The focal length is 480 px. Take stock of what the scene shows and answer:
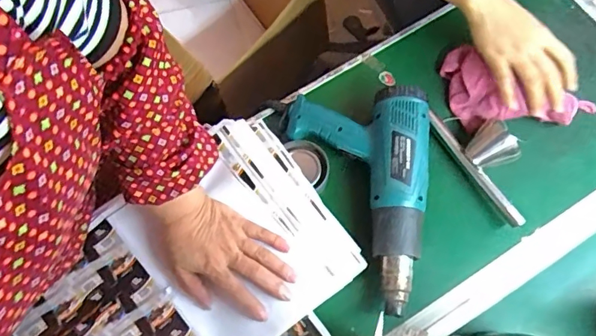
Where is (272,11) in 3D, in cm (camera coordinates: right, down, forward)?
(-6.9, -42.0, 128.4)

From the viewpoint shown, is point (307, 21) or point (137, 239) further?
point (307, 21)

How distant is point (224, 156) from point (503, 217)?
1.195ft

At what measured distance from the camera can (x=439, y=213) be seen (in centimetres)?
64.9

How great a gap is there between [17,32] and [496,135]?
535 millimetres

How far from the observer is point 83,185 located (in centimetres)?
36.9

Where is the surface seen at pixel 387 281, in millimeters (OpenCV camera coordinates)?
(103, 132, 554)

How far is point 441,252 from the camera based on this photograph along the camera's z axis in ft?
2.07

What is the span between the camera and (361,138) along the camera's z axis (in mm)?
617

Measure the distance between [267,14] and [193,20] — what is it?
234mm

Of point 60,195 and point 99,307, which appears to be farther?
point 99,307

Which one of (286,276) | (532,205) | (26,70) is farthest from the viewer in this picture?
(532,205)

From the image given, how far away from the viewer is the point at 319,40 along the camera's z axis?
1.18 meters

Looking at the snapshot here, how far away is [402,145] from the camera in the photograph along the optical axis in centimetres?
58.0

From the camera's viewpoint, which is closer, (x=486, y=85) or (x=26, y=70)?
(x=26, y=70)

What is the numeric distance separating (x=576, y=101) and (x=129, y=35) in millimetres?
587

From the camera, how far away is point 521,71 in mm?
592

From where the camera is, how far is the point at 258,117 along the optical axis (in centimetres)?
67.0

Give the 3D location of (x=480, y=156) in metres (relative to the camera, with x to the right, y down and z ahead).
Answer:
(0.234, -0.014, 0.613)

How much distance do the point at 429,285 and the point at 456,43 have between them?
0.34 meters

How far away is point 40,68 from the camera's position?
0.29 m

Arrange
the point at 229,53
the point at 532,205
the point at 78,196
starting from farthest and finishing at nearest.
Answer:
the point at 229,53, the point at 532,205, the point at 78,196
